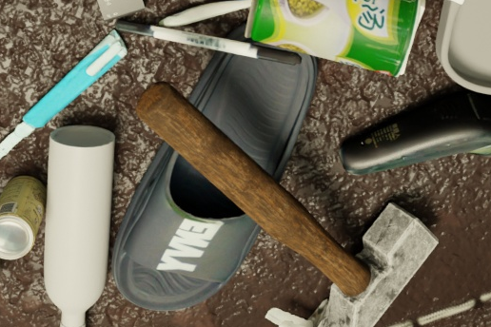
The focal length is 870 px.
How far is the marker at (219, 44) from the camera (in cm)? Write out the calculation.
Edges: (114, 25), (301, 60)
Actual size across the view ≈ 14.8 cm
Size in the image = √((301 − 114)² + (60 − 25)²) = 190 px
Distance from the camera = focal length × actual size / size in the image = 870 × 14.8 / 190 = 67.8 cm
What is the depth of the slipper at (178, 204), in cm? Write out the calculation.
Edges: (258, 59), (156, 310)
Actual size across the view ≈ 21.6 cm
Size in the image = √((258 − 156)² + (310 − 59)²) = 271 px
Distance from the camera = focal length × actual size / size in the image = 870 × 21.6 / 271 = 69.3 cm
